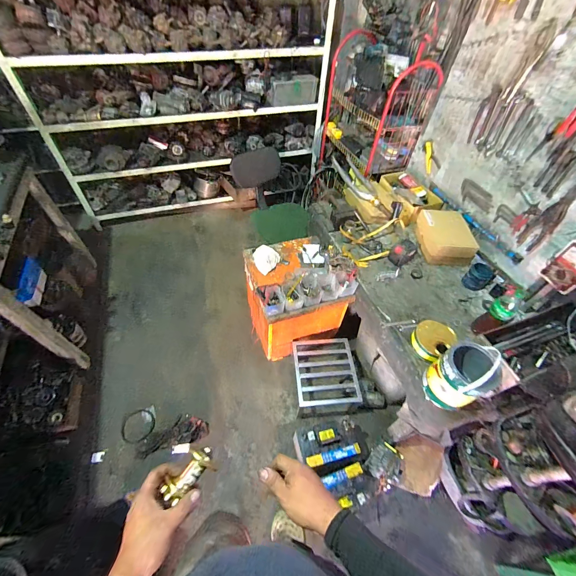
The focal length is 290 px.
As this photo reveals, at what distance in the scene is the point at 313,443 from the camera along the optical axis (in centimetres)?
126.0

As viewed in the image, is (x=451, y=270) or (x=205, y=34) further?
(x=205, y=34)

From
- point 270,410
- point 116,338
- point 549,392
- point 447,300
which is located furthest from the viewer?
point 116,338

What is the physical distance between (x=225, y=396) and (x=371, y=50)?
1.931m

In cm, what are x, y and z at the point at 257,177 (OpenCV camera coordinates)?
(-21.8, -79.9, 211.5)

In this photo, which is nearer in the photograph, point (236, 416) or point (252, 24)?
point (236, 416)

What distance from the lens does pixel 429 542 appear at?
1.269 m

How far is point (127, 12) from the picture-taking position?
1.511 metres

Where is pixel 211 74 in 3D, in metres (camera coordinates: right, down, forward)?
(-0.499, -1.384, 1.904)

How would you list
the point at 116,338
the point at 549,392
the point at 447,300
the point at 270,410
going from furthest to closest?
the point at 116,338 → the point at 270,410 → the point at 447,300 → the point at 549,392

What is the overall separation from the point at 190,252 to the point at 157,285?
35.1 cm

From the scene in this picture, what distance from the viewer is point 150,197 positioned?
2267 millimetres

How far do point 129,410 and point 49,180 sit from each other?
1.755 meters

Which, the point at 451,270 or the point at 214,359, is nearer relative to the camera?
the point at 451,270

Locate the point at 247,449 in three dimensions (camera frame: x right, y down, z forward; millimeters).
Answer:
(-193, 776, 1408)

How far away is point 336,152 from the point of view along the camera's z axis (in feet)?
7.832

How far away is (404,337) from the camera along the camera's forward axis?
3.968 ft

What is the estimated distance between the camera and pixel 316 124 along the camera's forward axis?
2.214 metres

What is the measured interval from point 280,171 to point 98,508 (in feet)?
7.196

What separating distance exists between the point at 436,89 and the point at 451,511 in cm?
204.4

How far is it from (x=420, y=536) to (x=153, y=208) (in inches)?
101.51

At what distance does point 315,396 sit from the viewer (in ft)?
5.247

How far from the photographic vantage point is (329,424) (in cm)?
137.1
